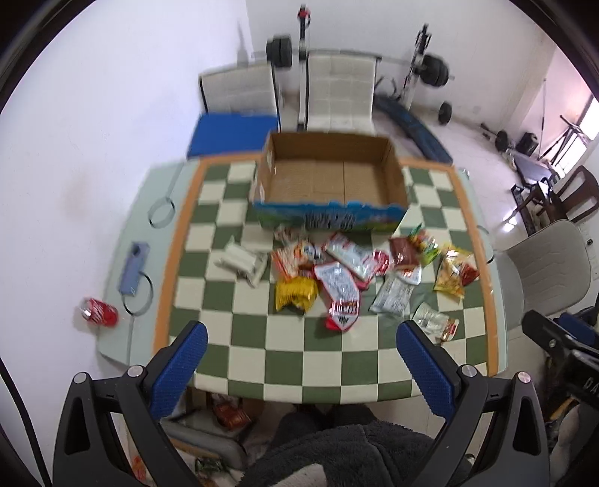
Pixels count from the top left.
Q1. What's the depth to the spot at pixel (x=149, y=264)?
A: 0.514 m B: 1.108 m C: 2.390 m D: 0.238 m
A1. A

Q2. So is the spot at pixel (x=403, y=258) further from the camera than 0.2 m, would you say?
A: Yes B: No
A2. A

Q3. I'd like the distance from the camera to the spot at pixel (x=319, y=239).
A: 0.519 m B: 0.939 m C: 1.699 m
A3. A

Q4. Judging from the image, how far is the spot at pixel (x=206, y=145) from the spot at pixel (x=400, y=245)?
A: 0.931 m B: 2.026 m
A4. A

